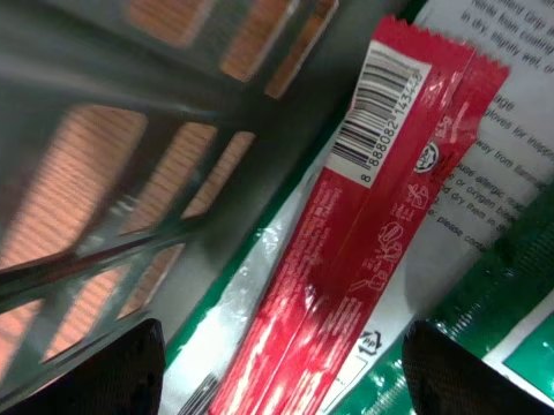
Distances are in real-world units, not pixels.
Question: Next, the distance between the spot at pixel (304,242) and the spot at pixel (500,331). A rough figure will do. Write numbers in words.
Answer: Six centimetres.

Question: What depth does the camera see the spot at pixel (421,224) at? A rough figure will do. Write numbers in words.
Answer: Ten centimetres.

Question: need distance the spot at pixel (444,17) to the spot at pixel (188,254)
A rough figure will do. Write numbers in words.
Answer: Nine centimetres.

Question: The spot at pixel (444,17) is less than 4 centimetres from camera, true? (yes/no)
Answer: No.

